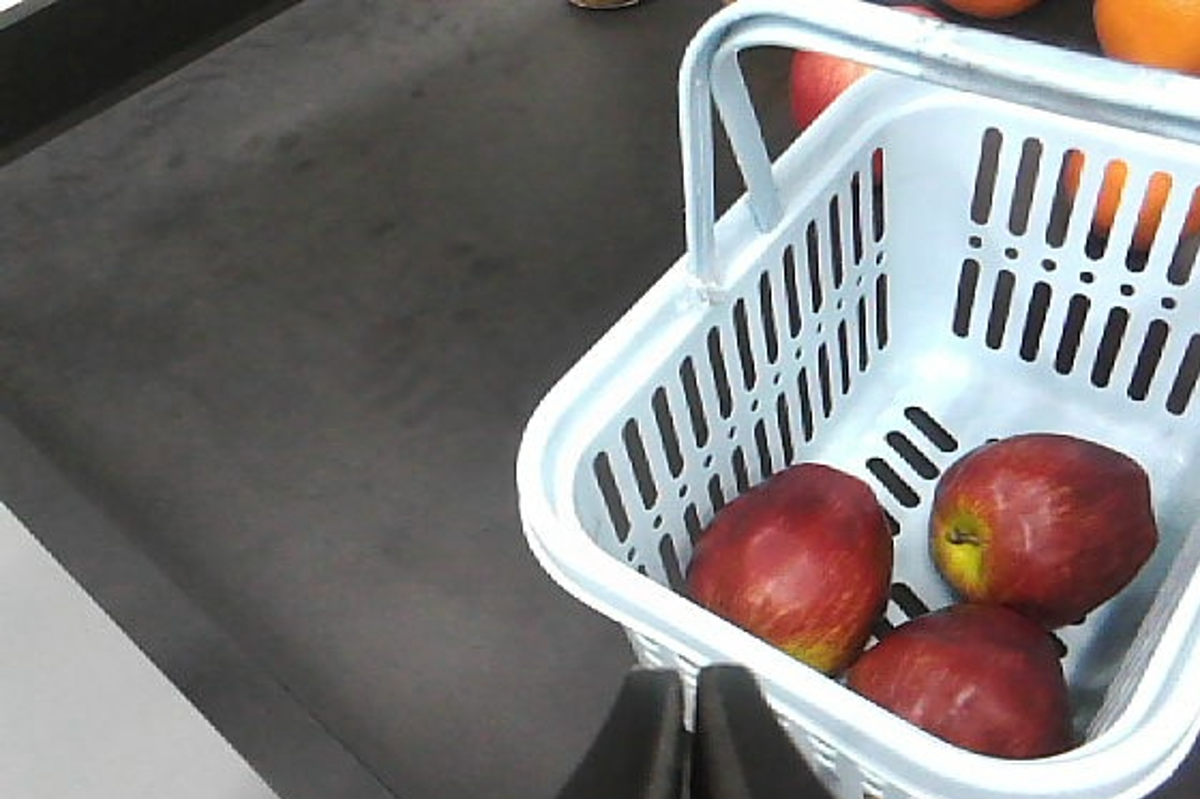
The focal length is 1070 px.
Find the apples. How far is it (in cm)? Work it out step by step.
Location: (793, 562)
Edges: (722, 510), (885, 601)
Size in pixels = √((885 − 722)² + (601 − 510)²) = 187 px
Physical size ≈ 6.7 cm
Distance = focal length × physical size / size in pixels = 1070 × 6.7 / 187 = 38.3 cm
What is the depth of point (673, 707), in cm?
10.5
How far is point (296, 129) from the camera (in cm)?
71.1
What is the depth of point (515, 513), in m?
0.49
